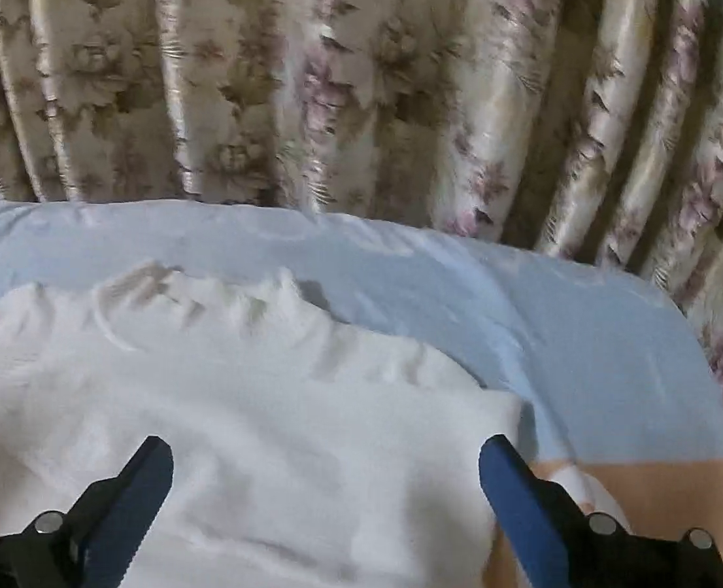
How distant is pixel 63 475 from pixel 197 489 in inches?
3.47

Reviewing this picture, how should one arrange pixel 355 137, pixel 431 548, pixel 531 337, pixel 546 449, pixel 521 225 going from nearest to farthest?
pixel 431 548 < pixel 546 449 < pixel 531 337 < pixel 355 137 < pixel 521 225

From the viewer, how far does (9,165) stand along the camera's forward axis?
0.522m

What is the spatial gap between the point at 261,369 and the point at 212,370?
32 millimetres

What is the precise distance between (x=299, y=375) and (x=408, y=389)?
6.8 cm

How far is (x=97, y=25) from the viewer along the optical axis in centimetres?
41.2

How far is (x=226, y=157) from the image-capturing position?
58.4cm

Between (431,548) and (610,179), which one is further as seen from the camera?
(610,179)

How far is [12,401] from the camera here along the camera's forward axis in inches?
7.37

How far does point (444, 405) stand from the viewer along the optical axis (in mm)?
226

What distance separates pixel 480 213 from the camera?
1.664 feet

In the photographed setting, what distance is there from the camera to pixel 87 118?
484 mm

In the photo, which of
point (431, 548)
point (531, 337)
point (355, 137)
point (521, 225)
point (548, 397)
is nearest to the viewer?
point (431, 548)

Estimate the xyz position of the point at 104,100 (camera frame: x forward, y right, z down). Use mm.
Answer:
(497, -397, -324)

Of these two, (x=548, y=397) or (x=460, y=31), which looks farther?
(x=460, y=31)

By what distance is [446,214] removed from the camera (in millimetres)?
561

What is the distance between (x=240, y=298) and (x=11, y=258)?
0.963 feet

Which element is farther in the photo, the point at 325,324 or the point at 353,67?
the point at 353,67

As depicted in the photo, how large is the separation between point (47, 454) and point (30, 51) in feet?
2.275

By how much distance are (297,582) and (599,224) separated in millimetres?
562

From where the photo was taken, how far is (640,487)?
20.8 cm

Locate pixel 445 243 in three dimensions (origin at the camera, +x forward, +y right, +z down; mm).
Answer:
(381, 81, -49)

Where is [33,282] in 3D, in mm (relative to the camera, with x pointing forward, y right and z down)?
(268, -284, -17)
